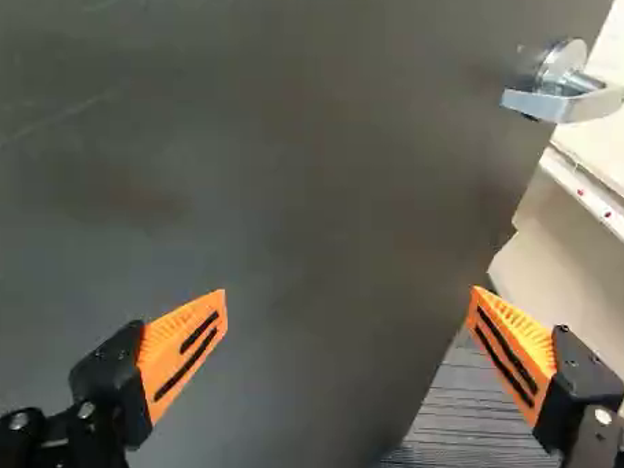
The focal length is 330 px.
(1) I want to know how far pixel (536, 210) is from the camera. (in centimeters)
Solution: Around 126.5 cm
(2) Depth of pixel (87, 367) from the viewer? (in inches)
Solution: Around 4.6 in
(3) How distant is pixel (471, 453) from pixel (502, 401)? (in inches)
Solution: Around 8.6 in
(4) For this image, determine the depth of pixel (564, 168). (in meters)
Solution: Around 0.876 m
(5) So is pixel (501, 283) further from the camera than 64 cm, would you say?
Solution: Yes
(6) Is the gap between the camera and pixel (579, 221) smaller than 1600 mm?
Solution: Yes
